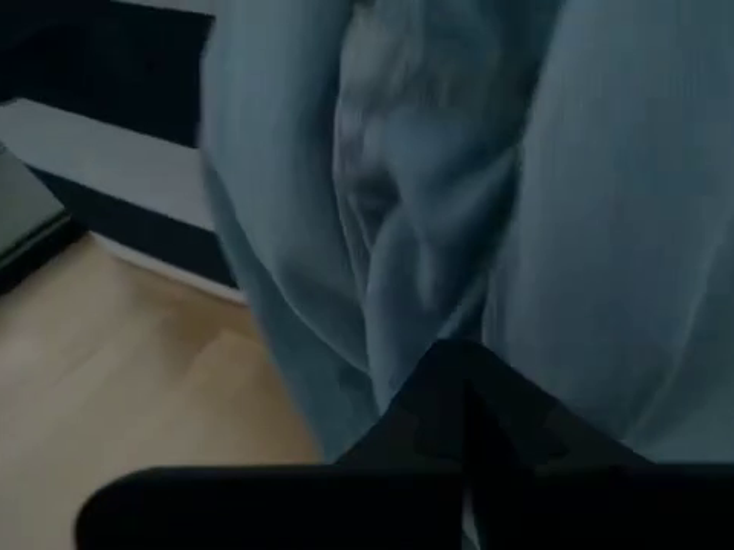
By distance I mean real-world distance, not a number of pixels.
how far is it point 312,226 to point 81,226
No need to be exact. 367 mm.
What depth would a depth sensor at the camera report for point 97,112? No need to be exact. 240 mm.
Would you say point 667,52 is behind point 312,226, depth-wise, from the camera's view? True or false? False.
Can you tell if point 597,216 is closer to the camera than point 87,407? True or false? True.
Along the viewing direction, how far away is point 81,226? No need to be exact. 432 mm.
